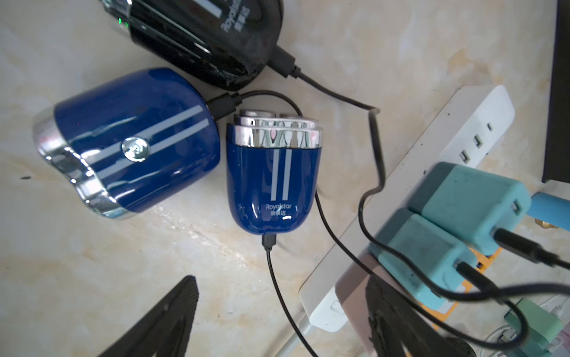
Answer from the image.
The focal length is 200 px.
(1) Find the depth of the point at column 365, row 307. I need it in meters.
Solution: 0.133 m
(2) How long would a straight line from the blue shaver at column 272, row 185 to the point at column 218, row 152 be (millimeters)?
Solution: 33 mm
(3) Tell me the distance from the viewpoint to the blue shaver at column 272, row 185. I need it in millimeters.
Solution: 106 mm
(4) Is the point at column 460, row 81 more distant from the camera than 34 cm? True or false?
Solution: false
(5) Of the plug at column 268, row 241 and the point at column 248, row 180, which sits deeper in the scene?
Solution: the plug at column 268, row 241
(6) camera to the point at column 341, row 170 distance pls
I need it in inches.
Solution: 6.2 in
